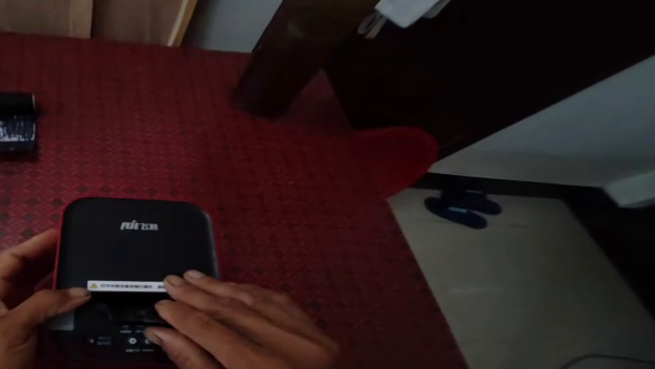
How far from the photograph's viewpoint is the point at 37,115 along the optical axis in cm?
34.0

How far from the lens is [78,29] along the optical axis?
527 mm

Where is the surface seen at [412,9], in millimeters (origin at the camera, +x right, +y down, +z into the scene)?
(110, -386, 822)

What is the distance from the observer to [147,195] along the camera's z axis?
0.36 meters

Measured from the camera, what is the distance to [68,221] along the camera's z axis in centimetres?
19.6

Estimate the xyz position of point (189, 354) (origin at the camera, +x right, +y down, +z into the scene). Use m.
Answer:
(-0.062, 0.123, 0.166)

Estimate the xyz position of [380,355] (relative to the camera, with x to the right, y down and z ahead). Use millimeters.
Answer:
(57, 229, 393)

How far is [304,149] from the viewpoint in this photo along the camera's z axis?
1.793ft

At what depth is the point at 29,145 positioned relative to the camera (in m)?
0.29

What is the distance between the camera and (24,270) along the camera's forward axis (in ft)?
0.56

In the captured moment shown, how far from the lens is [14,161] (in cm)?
28.8

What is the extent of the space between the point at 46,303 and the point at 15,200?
0.698 ft

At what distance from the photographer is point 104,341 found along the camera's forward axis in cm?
16.2
